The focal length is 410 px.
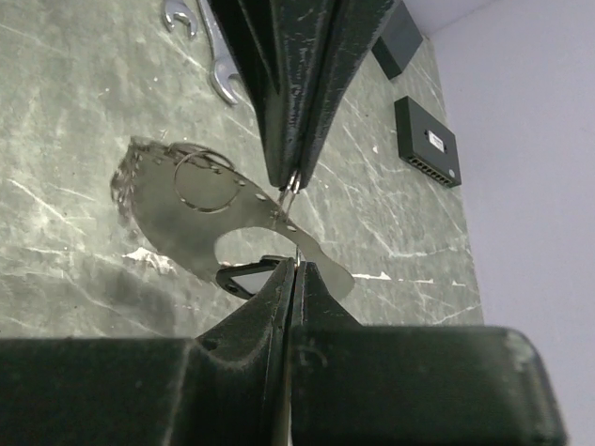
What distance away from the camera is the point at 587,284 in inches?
23.03

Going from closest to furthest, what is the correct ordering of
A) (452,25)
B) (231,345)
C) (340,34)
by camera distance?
(231,345), (340,34), (452,25)

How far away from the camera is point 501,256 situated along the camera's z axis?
67.9 centimetres

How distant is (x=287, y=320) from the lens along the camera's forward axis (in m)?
0.092

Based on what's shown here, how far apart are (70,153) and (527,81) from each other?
2.372ft

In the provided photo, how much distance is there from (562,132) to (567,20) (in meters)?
0.198

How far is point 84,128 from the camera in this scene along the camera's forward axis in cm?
28.9

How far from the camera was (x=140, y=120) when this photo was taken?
0.321 meters

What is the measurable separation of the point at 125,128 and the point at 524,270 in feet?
2.046

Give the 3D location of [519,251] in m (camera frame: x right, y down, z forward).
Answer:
(0.369, 0.047, 0.660)

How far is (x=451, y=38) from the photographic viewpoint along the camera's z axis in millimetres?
813

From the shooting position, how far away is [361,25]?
4.22 inches

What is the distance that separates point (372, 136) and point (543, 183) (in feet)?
1.038

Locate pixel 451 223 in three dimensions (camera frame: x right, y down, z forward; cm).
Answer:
(26.1, 0.0, 68.0)

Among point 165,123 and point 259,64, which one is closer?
point 259,64

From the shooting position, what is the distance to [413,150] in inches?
23.29

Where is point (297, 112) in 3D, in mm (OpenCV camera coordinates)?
(0, -33, 122)

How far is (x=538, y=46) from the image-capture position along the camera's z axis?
27.07 inches

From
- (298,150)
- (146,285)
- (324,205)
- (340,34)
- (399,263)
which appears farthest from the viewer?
(399,263)

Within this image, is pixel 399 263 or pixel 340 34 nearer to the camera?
pixel 340 34

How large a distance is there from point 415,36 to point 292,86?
0.690 meters

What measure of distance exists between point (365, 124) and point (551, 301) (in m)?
0.402

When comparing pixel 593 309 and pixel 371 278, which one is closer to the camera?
pixel 371 278
